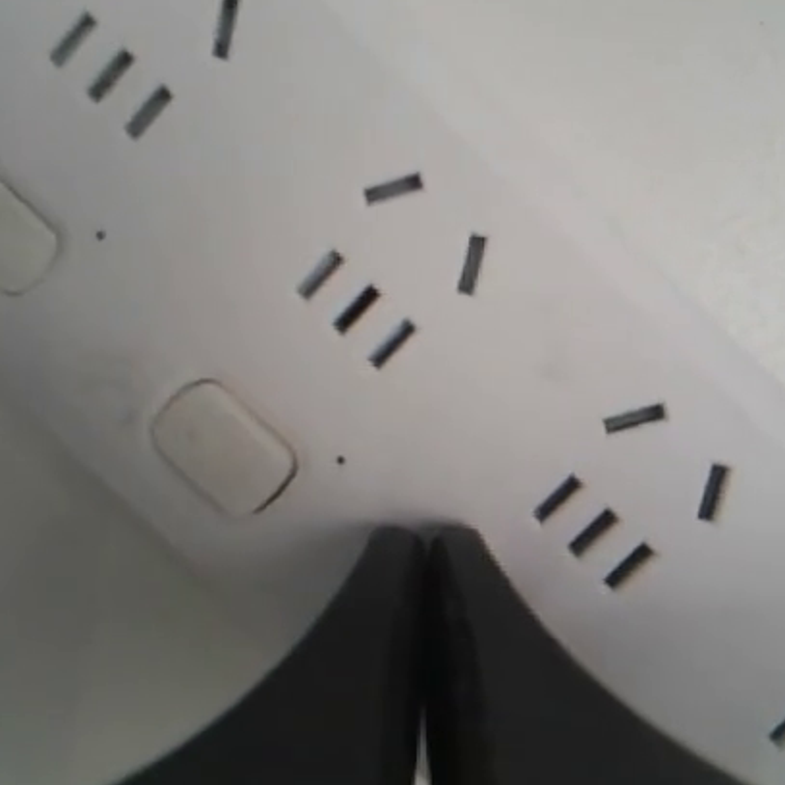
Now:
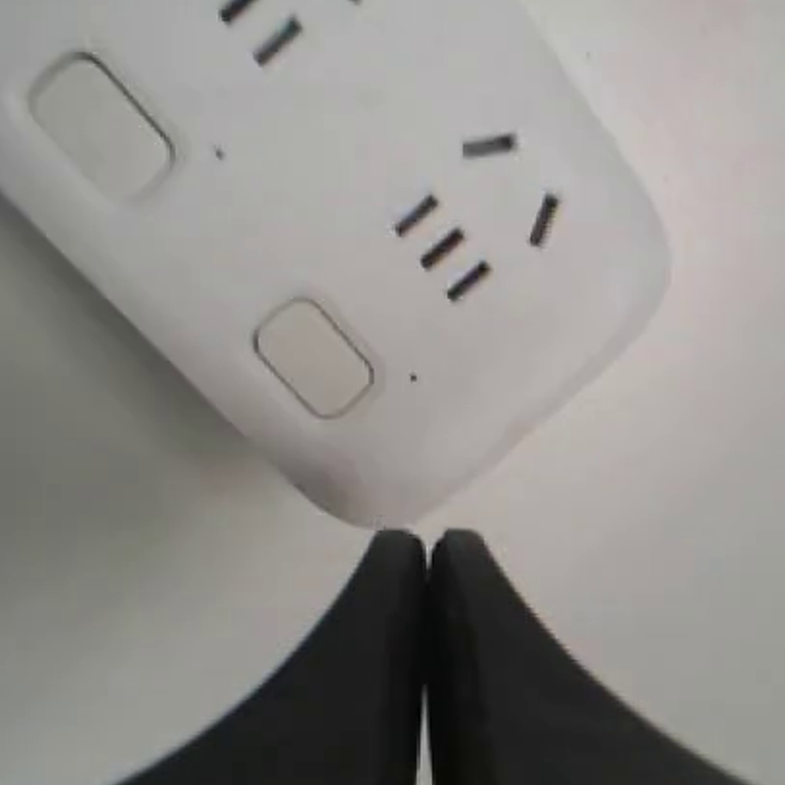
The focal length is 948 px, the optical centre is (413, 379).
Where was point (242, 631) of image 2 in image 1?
out of view
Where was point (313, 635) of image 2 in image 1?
on the gripper
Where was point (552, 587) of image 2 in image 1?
out of view
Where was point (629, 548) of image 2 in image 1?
out of view
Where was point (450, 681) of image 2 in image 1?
on the gripper
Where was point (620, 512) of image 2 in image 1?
out of view
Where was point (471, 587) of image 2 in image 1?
on the gripper
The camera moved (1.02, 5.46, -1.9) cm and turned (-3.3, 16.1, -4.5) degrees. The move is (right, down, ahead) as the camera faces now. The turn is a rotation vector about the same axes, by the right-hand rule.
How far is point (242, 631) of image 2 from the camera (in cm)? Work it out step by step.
Same point in image 1: out of view, so can't triangulate
Depth ≈ 17.8 cm
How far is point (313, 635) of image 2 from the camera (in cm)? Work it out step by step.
Same point in image 1: it moves with the camera, so can't triangulate
Depth ≈ 8.9 cm
